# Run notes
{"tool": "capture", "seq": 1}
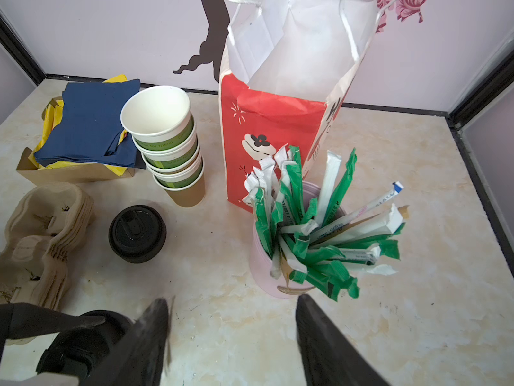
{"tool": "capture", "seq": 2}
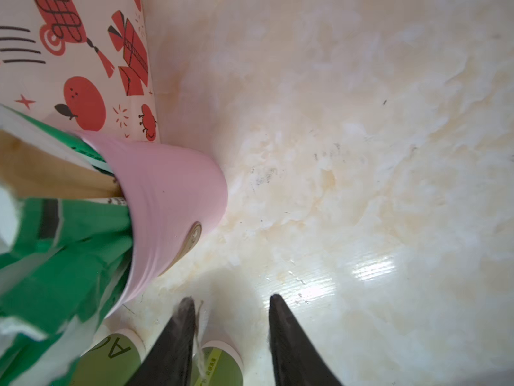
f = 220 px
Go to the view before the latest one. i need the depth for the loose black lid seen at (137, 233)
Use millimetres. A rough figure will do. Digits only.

336

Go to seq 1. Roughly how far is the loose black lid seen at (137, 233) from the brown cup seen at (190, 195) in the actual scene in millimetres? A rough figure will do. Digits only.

102

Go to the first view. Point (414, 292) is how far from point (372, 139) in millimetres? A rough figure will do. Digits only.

295

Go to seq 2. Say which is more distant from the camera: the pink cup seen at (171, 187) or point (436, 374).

point (436, 374)

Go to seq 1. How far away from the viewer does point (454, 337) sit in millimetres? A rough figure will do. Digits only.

349

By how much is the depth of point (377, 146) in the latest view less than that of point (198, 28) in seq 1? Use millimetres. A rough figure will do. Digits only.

265

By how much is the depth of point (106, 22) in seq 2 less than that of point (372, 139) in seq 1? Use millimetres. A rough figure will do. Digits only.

346

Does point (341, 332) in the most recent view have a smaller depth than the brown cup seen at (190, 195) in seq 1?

yep

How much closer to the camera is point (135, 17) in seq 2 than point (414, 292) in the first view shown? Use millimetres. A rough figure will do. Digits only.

157

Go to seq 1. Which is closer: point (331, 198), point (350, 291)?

point (350, 291)

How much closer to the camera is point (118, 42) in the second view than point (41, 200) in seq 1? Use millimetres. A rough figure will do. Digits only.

145

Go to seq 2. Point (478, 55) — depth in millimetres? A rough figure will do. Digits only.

206

